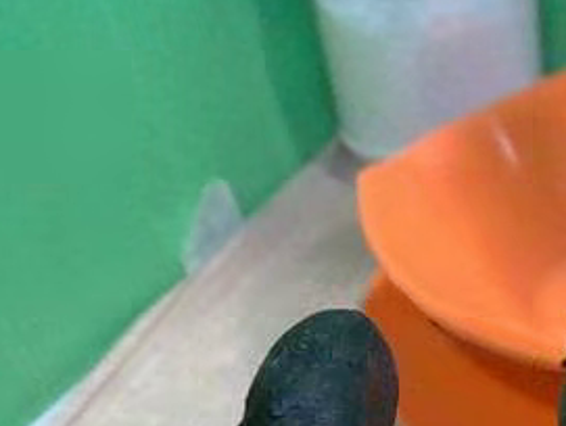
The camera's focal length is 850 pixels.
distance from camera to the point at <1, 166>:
0.325 meters
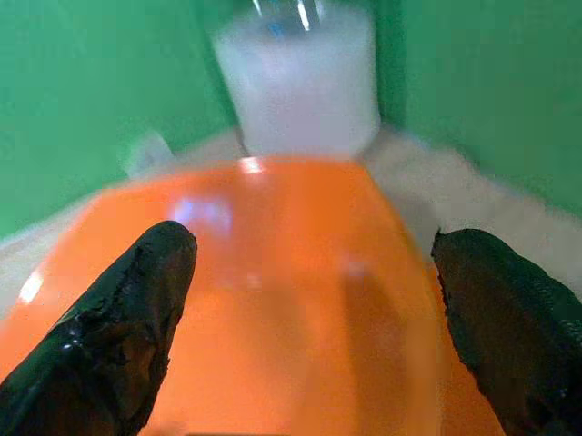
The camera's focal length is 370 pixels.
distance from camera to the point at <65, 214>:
0.316 meters
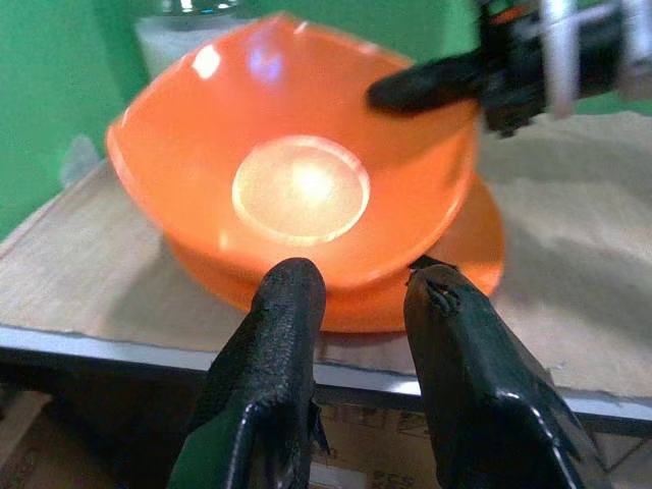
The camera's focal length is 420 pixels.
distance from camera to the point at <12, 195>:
0.293 meters
